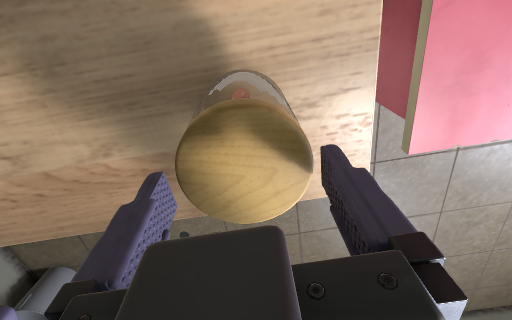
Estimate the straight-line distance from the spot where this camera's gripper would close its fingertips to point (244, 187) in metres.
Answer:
0.012

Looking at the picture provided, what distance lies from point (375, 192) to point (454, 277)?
2.205 metres

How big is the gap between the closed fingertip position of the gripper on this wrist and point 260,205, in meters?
0.029

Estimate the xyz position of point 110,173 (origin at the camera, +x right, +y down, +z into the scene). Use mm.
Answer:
(-171, 16, 295)

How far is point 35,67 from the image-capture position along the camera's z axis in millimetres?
235

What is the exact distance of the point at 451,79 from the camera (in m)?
0.299

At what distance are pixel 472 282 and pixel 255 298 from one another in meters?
2.417

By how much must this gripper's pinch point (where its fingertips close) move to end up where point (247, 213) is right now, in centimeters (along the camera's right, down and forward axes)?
(0.1, 2.7, 2.1)

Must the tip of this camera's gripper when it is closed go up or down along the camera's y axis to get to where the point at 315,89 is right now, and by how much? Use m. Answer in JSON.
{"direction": "up", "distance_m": 0.083}

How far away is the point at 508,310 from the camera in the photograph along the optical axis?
1.876 metres

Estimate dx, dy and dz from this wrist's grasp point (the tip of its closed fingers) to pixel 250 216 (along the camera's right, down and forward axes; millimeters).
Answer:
(3, 30, 22)

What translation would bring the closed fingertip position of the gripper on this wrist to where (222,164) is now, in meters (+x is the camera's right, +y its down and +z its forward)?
(-0.014, -0.008, 0.000)

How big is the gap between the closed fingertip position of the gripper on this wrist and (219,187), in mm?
21

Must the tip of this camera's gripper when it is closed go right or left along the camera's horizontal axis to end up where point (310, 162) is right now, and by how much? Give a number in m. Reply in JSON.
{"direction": "right", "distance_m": 0.042}

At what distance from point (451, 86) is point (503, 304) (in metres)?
2.569

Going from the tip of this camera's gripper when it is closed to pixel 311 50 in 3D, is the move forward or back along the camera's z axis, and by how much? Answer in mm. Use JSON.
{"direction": "forward", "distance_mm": 81}

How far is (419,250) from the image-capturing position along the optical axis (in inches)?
3.04

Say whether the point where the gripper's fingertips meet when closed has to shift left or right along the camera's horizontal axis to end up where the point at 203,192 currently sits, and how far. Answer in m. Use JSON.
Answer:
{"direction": "left", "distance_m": 0.028}

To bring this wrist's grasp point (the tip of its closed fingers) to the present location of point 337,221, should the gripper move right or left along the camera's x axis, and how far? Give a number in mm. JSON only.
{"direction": "right", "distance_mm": 48}

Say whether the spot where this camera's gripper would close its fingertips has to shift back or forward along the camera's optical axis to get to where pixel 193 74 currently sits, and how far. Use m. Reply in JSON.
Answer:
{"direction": "forward", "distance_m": 0.087}
